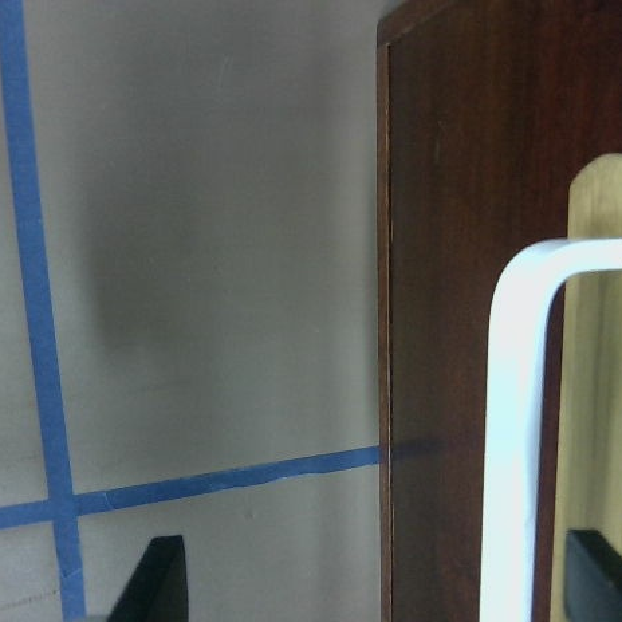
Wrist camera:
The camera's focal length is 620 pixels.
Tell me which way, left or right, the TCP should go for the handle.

Right

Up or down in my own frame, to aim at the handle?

Up

